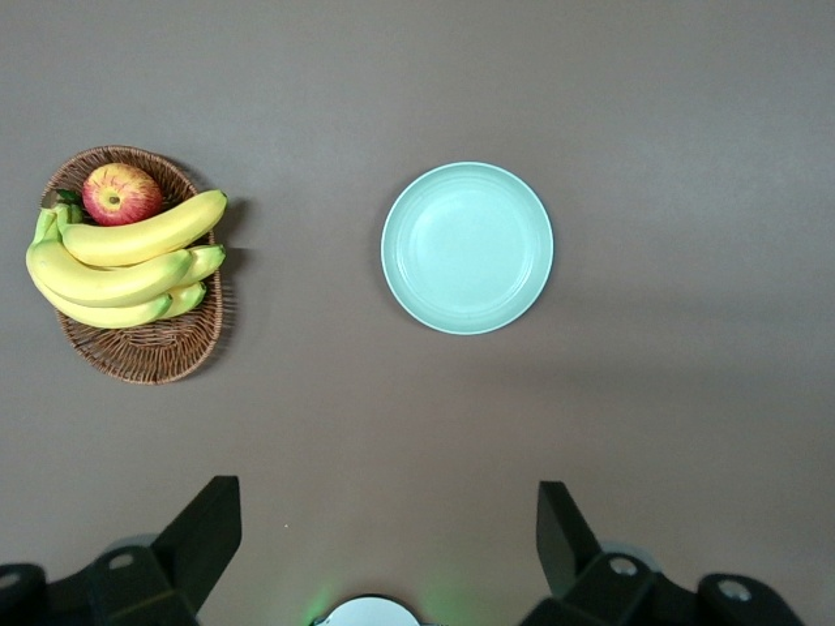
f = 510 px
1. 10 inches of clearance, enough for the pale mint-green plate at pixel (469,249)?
Yes
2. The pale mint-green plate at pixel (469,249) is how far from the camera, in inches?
23.7 inches
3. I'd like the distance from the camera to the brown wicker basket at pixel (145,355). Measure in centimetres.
62.7 centimetres
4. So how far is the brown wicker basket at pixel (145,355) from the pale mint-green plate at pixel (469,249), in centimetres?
42.2 centimetres
